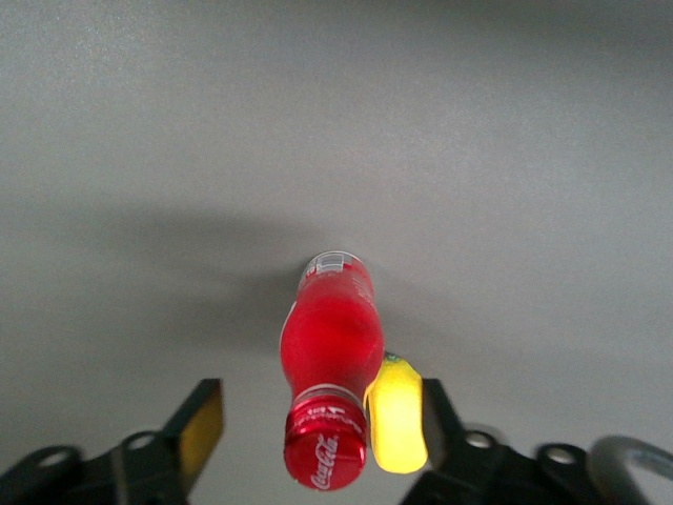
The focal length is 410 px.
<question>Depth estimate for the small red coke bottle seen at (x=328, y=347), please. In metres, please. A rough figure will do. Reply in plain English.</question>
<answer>Somewhere near 0.16 m.</answer>
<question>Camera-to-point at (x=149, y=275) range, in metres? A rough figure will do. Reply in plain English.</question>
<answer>Depth: 0.29 m.</answer>
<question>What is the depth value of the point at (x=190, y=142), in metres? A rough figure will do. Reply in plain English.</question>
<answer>Looks like 0.27 m.</answer>
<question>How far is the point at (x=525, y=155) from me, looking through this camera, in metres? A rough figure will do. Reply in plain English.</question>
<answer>Roughly 0.28 m.</answer>
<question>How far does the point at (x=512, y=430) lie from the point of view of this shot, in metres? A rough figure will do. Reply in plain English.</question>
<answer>It's roughly 0.33 m from the lens.</answer>
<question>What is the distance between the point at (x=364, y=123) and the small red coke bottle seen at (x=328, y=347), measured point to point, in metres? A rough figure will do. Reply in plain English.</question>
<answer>roughly 0.17 m</answer>
